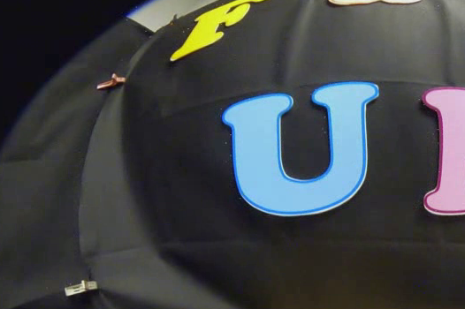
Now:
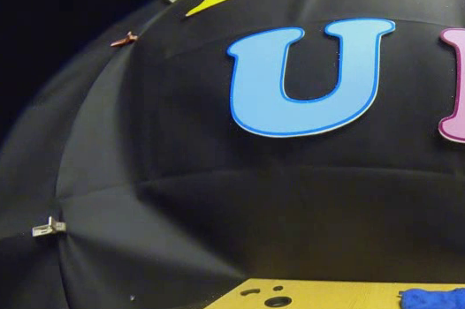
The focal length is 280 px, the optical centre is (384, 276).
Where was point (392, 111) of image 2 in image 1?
[381, 182]
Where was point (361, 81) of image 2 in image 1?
[351, 159]
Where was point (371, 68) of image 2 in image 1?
[359, 144]
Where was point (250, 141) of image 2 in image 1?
[259, 214]
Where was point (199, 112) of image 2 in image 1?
[207, 183]
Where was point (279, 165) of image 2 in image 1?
[287, 236]
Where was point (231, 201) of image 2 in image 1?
[247, 265]
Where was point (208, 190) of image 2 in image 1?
[225, 254]
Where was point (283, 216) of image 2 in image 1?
[294, 278]
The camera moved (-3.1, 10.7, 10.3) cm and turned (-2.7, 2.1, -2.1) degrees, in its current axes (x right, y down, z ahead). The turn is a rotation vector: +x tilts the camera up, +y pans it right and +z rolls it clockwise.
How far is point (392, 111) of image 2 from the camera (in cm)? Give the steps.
In image 1: (381, 182)
Lens distortion: too large to triangulate
Estimated depth ≈ 42.5 cm
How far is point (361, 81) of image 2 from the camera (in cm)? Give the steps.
In image 1: (351, 159)
Lens distortion: too large to triangulate
Estimated depth ≈ 39.1 cm
